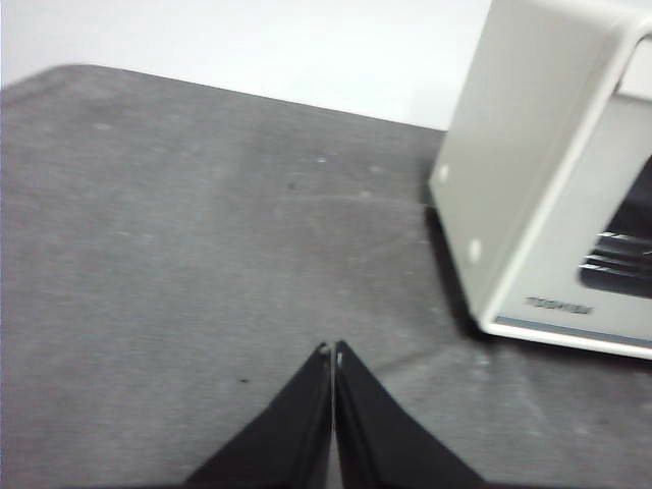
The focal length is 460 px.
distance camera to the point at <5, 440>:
19.8 centimetres.
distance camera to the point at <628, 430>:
27.4 centimetres.
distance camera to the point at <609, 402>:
29.0 centimetres.
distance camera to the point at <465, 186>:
33.9 centimetres.
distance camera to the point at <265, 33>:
62.8 centimetres.
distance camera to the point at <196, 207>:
38.4 centimetres.
